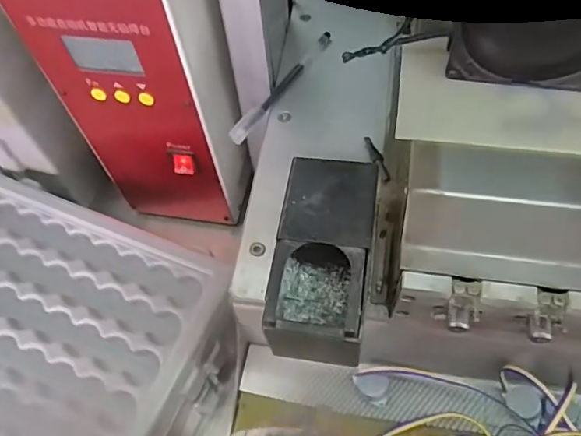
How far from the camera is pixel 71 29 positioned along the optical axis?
344mm

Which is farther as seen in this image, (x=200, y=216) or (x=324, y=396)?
(x=200, y=216)

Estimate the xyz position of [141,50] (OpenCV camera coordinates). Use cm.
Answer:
(-10.3, -11.6, 34.9)

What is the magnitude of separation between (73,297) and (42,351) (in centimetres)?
5.2

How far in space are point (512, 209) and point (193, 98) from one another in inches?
10.73

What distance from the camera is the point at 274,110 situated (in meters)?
0.429

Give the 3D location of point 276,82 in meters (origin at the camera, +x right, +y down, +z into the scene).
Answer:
(-0.013, -0.120, 0.445)

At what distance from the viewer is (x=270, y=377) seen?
0.415 m

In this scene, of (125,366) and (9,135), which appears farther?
(9,135)

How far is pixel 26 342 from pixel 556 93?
44.6 centimetres

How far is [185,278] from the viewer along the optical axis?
0.454 meters

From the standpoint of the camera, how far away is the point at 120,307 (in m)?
0.444

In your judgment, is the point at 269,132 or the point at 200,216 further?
the point at 200,216

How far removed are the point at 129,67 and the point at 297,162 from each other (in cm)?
15.0

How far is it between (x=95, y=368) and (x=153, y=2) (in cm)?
28.8

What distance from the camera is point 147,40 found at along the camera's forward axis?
1.113 ft

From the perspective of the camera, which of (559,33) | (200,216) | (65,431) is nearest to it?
(559,33)

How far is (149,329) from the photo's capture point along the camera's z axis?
0.434 meters

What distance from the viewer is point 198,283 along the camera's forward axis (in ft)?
1.464

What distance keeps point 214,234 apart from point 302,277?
0.195 m

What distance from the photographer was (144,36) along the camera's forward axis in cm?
33.7

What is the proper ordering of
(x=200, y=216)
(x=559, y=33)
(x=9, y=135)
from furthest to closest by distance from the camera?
1. (x=200, y=216)
2. (x=9, y=135)
3. (x=559, y=33)

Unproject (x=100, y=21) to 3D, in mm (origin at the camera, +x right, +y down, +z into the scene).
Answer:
(-125, -129, 332)
